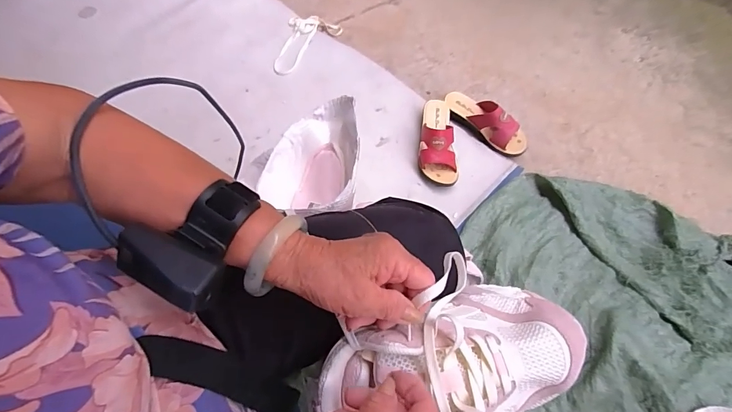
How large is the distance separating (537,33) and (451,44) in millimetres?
261

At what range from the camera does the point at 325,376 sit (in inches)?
11.94

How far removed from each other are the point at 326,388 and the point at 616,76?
3.752ft

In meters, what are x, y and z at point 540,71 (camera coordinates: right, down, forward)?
(0.484, -0.373, 1.060)

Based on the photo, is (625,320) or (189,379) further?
(625,320)

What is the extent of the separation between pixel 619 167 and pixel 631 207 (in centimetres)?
12.6

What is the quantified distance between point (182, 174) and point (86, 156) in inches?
2.28

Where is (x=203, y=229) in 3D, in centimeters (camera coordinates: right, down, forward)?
(-11.3, 1.6, 26.6)

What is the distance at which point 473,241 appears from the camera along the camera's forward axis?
81.9cm

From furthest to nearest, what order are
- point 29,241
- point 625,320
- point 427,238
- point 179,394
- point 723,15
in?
1. point 723,15
2. point 625,320
3. point 427,238
4. point 179,394
5. point 29,241

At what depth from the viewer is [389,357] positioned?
0.302 m

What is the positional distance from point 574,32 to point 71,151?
1278mm

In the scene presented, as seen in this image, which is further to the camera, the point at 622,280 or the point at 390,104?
the point at 390,104

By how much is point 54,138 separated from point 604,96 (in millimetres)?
1153

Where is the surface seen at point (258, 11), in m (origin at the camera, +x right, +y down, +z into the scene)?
(-0.314, -0.571, 1.125)

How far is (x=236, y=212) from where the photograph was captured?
0.268 m

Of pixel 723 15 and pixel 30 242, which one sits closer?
pixel 30 242

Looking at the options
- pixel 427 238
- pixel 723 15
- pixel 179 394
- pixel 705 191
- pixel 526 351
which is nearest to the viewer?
pixel 179 394

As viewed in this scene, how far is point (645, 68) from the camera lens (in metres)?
1.070

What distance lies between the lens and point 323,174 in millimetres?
537

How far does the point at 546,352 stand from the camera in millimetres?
308

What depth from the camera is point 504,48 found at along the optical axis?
43.19 inches

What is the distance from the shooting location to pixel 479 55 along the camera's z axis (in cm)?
107.7
